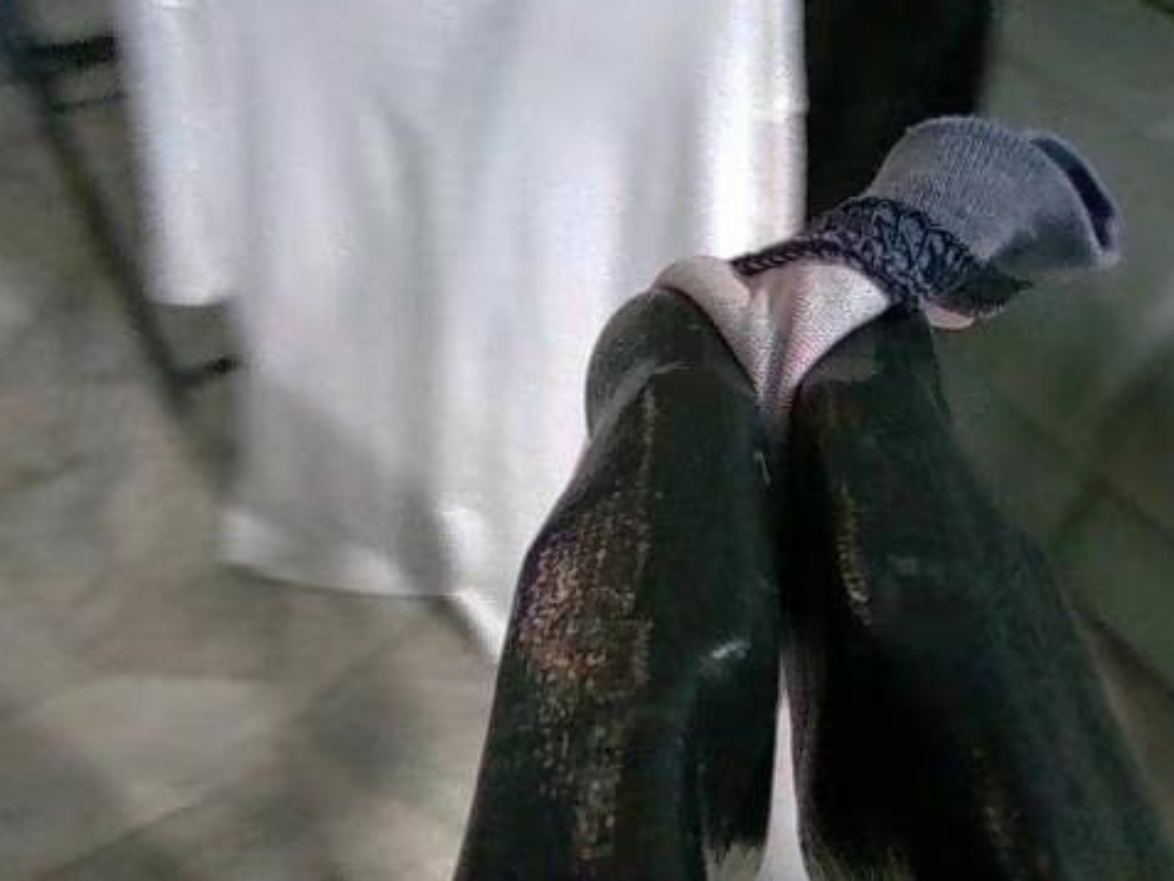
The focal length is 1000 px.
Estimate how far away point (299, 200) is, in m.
0.707
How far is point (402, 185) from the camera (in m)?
0.680
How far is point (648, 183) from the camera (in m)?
0.655
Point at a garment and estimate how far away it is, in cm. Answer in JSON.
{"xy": [441, 104], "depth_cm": 63.7}
